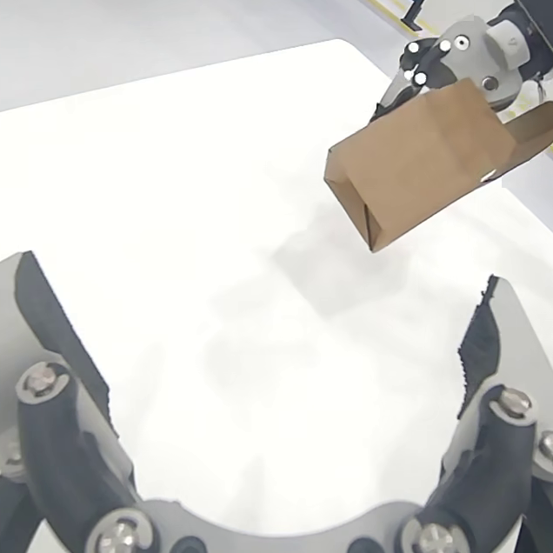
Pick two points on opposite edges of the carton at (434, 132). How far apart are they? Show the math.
Physical span ≈ 8.0 cm
Opposite edges: (413, 96), (470, 192)
Apparent span = √((470 − 413)² + (192 − 96)²) = 112 px
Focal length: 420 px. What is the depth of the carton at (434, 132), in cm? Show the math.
Distance from the camera = focal length × physical span ÷ apparent span = 420 × 8.0 ÷ 112 = 30.0 cm
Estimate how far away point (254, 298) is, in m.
0.375
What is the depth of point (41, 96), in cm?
122.1
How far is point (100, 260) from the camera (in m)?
0.329
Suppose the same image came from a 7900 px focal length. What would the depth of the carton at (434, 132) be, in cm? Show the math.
Distance from the camera = focal length × physical span ÷ apparent span = 7900 × 8.0 ÷ 112 = 564.3 cm
